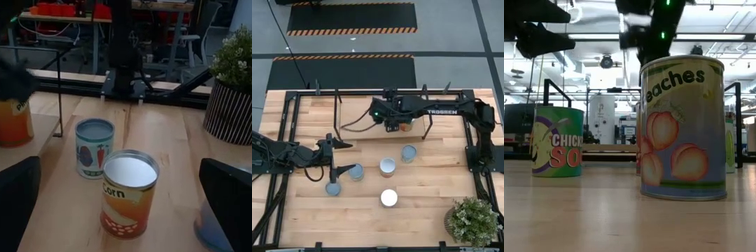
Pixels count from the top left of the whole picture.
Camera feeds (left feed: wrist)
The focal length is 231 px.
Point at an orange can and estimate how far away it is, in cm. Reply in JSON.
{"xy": [9, 117], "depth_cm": 35.7}
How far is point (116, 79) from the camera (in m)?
0.656
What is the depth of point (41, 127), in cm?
43.9
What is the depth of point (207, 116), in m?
0.550
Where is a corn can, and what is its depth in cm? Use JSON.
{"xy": [128, 192], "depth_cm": 26.4}
